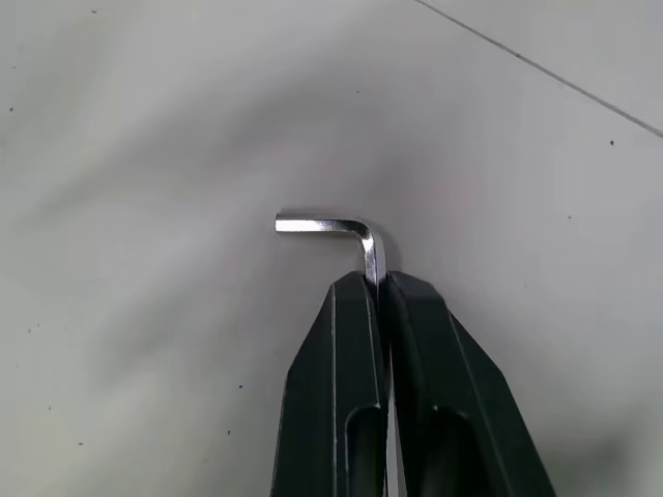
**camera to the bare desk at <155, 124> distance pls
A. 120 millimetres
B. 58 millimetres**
A.

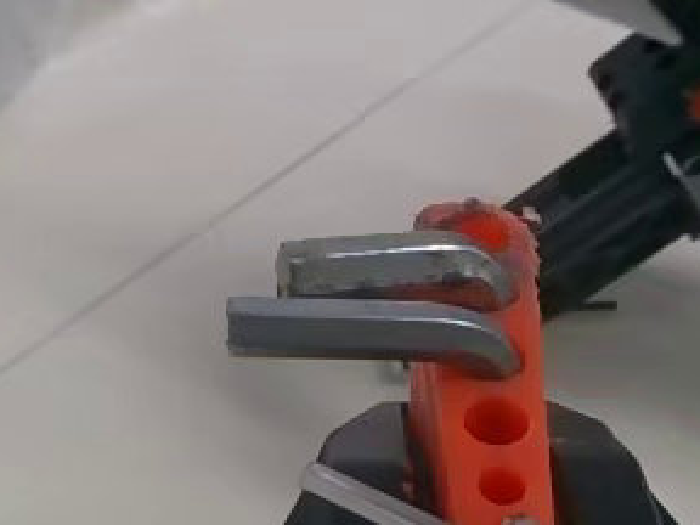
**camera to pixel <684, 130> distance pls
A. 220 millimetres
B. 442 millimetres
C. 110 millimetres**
A.

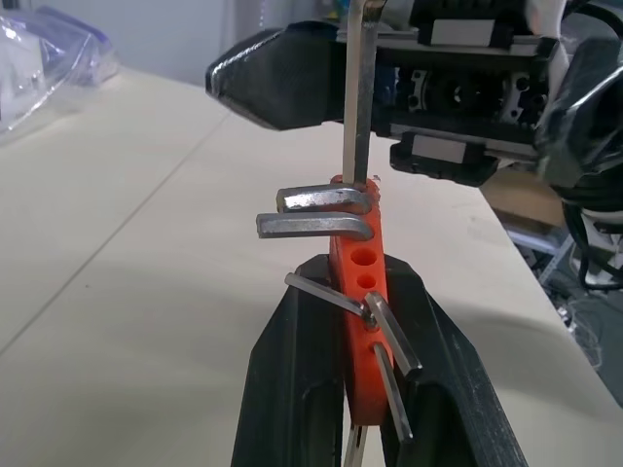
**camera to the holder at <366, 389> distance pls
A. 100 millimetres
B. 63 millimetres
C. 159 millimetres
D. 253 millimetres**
B.

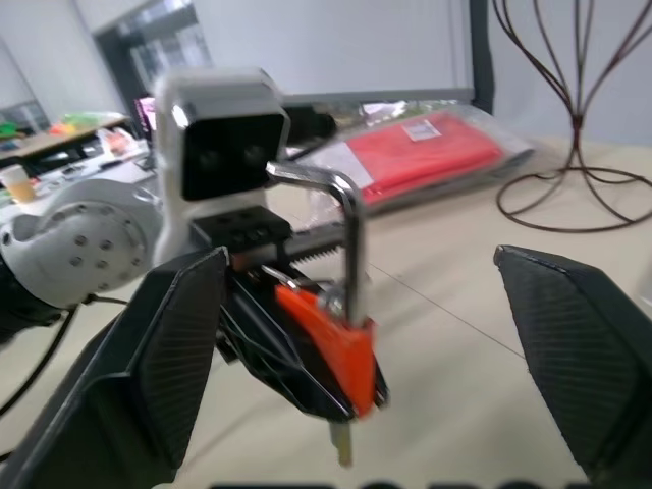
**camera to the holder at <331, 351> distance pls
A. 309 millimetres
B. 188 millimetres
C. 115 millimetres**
C.

